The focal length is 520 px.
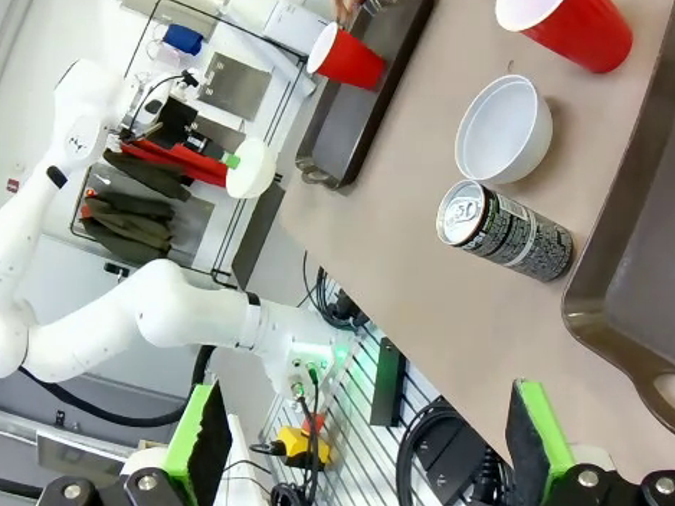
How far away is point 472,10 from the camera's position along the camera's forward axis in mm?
667

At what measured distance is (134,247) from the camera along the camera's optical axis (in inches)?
170.49

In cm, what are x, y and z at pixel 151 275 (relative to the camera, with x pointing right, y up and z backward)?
(-32.7, -4.0, -88.1)

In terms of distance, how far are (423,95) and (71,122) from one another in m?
0.550

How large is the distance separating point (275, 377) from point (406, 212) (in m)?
0.497

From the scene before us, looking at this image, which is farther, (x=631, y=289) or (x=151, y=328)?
(x=151, y=328)

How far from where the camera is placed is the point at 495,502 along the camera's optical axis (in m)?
0.527

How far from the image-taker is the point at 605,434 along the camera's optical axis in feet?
1.092

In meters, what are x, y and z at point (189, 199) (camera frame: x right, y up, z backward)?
(-1.264, 0.456, -4.318)

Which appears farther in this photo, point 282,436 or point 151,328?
point 282,436

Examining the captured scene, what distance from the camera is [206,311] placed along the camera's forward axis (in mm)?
903

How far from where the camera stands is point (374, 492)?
2.547ft

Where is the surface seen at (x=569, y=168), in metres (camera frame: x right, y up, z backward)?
(0.212, 0.077, -0.442)

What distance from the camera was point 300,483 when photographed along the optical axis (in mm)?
938

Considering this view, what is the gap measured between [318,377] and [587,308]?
0.685 m

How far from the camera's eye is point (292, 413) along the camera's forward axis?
1065 mm

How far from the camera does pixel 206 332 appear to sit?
2.981ft

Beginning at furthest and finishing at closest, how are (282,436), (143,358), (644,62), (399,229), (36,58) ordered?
(143,358), (36,58), (282,436), (399,229), (644,62)

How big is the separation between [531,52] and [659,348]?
367 millimetres

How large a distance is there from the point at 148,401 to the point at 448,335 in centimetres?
472.2

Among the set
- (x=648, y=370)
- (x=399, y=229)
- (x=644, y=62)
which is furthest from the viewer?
(x=399, y=229)

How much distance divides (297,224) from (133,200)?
3.616 metres

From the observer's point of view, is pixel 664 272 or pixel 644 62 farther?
pixel 644 62
